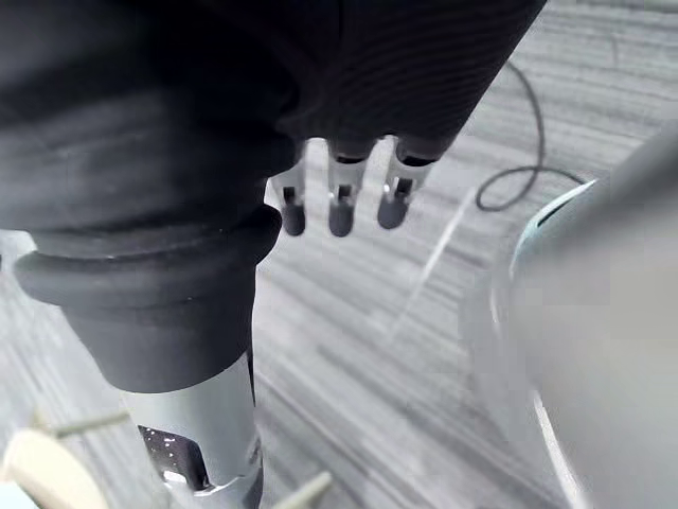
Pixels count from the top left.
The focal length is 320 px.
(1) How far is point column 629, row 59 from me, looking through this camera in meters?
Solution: about 0.473 metres
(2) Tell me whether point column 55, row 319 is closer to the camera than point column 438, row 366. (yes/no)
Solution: no
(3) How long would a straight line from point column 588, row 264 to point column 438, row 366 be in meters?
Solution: about 0.480 metres
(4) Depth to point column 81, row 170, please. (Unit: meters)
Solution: about 0.037 metres
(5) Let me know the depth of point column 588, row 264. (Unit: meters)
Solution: about 0.160 metres
